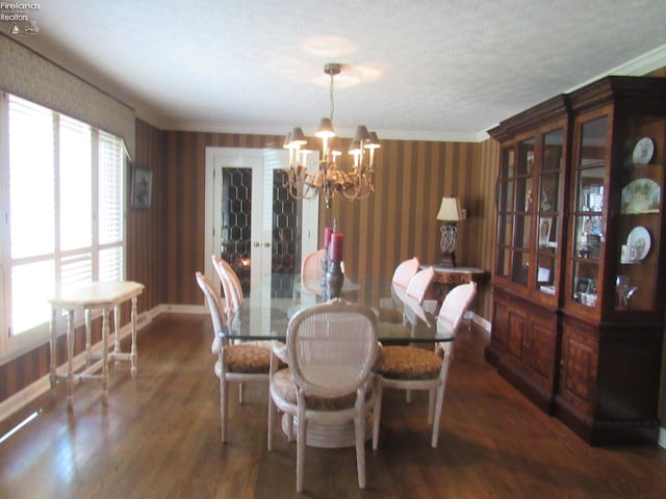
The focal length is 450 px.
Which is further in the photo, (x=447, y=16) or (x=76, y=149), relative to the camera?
(x=76, y=149)

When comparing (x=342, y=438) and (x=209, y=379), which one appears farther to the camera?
(x=209, y=379)

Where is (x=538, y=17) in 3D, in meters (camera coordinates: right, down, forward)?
(1.08, -1.22, 2.39)

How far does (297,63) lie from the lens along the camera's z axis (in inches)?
128

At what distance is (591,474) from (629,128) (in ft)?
6.51

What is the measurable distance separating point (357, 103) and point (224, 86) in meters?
1.27

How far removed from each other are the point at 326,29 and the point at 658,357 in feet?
9.16

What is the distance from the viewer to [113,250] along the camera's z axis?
4.41m

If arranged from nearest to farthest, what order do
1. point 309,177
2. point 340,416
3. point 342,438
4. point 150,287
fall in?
point 340,416
point 342,438
point 309,177
point 150,287

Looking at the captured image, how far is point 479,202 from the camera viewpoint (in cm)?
584

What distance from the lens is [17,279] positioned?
9.66 feet

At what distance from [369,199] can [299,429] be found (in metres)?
4.06

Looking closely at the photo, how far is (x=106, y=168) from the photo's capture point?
421 centimetres

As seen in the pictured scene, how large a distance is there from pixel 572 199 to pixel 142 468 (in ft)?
10.1

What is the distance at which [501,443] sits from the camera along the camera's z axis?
274cm

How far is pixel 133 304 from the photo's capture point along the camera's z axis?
3662 mm

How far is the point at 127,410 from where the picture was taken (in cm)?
302

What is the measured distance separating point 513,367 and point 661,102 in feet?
7.02

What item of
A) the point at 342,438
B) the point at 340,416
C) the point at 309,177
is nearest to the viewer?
the point at 340,416

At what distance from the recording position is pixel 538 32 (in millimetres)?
2596

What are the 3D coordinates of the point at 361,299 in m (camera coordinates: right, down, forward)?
(0.21, 0.36, 3.28)

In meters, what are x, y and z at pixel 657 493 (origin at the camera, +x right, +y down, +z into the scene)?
(1.63, 1.23, 2.29)

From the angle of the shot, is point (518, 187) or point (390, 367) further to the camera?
point (518, 187)
